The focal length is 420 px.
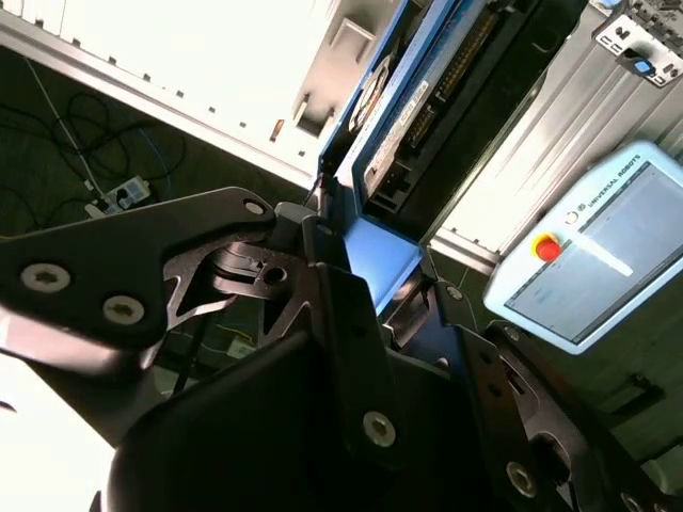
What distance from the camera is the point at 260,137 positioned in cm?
52.6

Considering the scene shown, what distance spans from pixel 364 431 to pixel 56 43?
57.6 centimetres

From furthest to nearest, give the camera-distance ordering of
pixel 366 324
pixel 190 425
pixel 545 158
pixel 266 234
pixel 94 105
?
1. pixel 94 105
2. pixel 545 158
3. pixel 266 234
4. pixel 366 324
5. pixel 190 425

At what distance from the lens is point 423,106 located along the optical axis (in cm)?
11.7

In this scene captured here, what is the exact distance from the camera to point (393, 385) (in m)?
0.075

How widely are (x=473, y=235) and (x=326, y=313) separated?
1.817 feet

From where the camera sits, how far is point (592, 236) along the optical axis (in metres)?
0.567

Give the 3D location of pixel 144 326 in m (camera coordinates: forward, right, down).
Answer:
(0.066, -0.031, 0.011)

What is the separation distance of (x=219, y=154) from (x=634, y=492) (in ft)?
4.653

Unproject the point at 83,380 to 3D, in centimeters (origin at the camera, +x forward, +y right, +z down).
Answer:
(6.4, -3.9, 1.9)

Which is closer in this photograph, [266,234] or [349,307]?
[349,307]

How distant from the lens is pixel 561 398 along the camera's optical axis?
0.105 m

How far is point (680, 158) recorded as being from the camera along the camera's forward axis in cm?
54.8

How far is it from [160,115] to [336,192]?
0.438m

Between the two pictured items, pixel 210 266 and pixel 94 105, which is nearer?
pixel 210 266

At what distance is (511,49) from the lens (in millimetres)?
107

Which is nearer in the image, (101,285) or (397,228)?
(101,285)

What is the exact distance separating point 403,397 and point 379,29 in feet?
1.543

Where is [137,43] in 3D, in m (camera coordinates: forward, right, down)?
(0.468, -0.227, -0.236)

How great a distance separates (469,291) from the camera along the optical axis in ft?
5.601

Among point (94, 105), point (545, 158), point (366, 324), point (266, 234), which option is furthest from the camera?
point (94, 105)

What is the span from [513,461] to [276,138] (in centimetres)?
50.0

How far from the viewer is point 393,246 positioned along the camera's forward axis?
0.127 m
